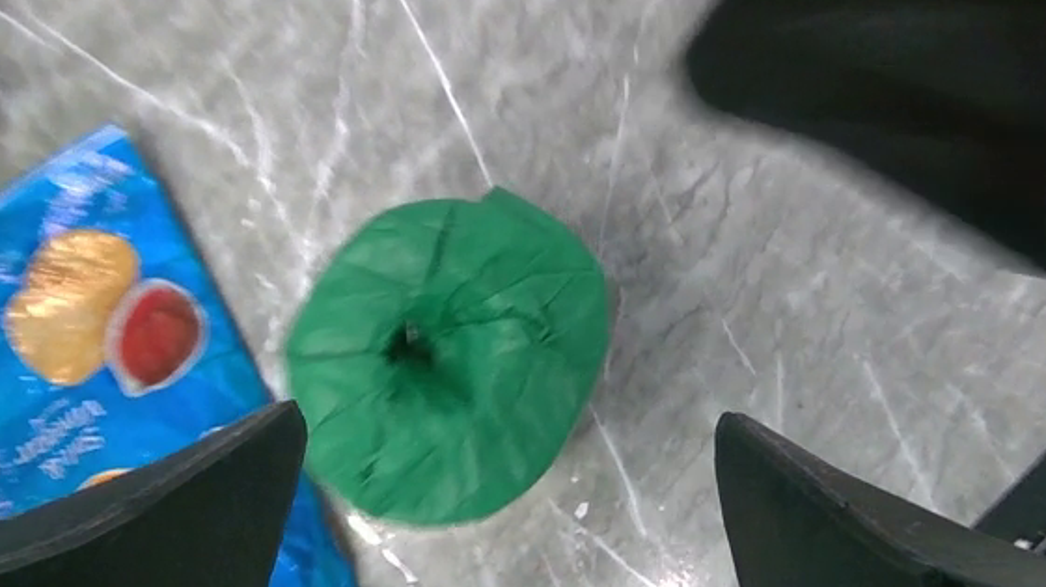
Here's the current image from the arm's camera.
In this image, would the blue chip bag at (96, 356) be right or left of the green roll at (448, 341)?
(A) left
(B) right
(A) left
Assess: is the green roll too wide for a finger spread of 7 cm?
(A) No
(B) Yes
(B) Yes
